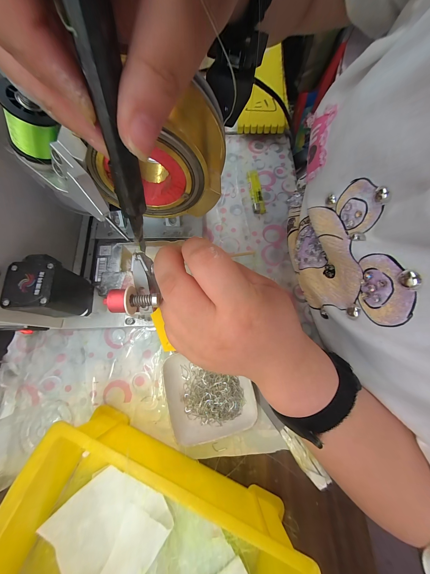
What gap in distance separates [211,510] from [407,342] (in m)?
0.196

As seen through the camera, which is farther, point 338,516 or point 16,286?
point 338,516

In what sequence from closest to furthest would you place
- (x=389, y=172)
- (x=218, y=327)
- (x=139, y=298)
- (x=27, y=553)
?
(x=218, y=327) → (x=139, y=298) → (x=389, y=172) → (x=27, y=553)

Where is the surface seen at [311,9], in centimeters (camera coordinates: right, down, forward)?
(9.0, -26.1, 18.6)

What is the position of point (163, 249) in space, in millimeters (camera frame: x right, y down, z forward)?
(-32, -23, 123)

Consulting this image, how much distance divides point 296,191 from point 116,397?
390mm

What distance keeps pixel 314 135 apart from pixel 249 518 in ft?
1.176

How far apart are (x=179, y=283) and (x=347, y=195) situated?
0.189 meters

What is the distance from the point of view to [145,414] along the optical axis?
0.238m

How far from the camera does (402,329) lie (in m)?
0.146

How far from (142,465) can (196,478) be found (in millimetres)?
59

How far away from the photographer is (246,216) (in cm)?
31.6

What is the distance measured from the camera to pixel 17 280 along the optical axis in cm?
16.8

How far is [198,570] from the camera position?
7.39 inches

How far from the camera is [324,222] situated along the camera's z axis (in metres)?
0.209

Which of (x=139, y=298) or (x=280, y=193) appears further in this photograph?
(x=280, y=193)

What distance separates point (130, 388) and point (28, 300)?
149mm

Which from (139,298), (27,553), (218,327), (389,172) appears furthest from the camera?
(27,553)

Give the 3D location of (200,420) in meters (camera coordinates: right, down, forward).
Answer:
(-0.017, 0.156, 0.231)

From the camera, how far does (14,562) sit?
196 millimetres

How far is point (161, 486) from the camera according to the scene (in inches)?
6.28

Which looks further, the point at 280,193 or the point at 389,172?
the point at 280,193

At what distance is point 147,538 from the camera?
185 mm
